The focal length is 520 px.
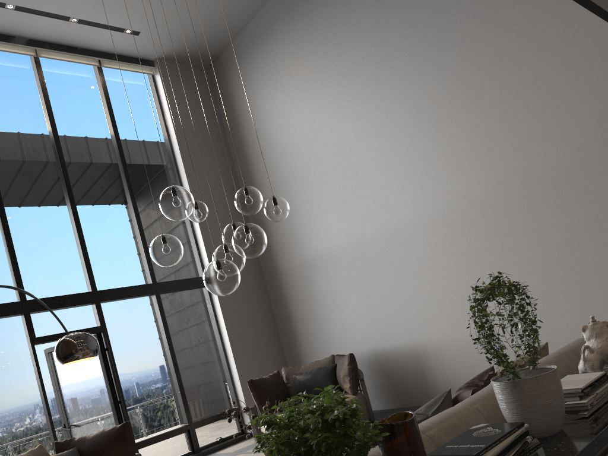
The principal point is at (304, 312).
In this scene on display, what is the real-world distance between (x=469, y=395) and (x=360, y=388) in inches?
178

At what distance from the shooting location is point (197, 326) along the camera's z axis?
7.79 meters

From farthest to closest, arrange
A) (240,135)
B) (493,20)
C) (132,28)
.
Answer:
(240,135) > (132,28) > (493,20)

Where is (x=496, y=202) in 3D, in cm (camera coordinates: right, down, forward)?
(201, -115, 543)

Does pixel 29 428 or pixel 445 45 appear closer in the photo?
pixel 445 45

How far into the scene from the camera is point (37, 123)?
22.6 ft

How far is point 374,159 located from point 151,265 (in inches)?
135

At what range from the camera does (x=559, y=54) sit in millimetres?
4777

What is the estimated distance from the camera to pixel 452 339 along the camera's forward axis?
6.08 meters

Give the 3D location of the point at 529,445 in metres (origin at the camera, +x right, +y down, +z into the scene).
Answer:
(0.67, 0.39, 1.54)

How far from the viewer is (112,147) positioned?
7511 mm

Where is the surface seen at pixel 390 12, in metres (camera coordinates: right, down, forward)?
(1.00, -3.45, 5.97)

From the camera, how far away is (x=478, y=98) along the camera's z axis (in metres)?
5.39

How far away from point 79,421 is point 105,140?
3.96 meters

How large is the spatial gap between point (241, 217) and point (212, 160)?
1004 millimetres

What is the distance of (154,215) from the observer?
7722mm

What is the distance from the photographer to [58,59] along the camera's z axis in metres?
7.10

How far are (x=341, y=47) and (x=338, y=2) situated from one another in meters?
0.53

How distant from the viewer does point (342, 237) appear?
708cm

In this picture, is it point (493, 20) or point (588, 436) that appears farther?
point (493, 20)

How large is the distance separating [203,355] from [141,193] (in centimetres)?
256

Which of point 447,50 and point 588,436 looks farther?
point 447,50

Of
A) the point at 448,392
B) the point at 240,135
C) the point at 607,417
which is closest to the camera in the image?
the point at 607,417
